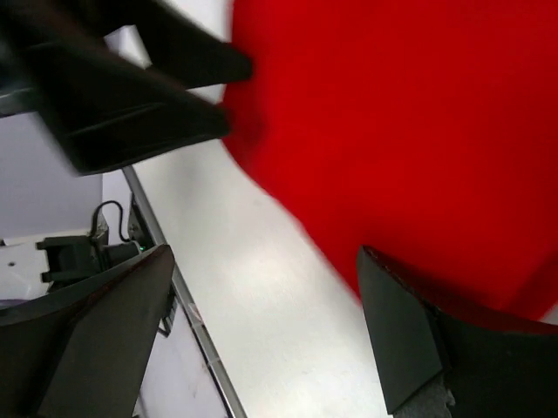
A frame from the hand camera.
Operator: quick q: the spot at (78, 16) farther from cam than the spot at (137, 97)? (yes/no)
Robot: yes
Operator: Quick one: depth of the spot at (153, 357) (inches)?
Robot: 24.3
Operator: How far away does the spot at (16, 318) sit from the point where this was shot (inches)?
Robot: 2.7
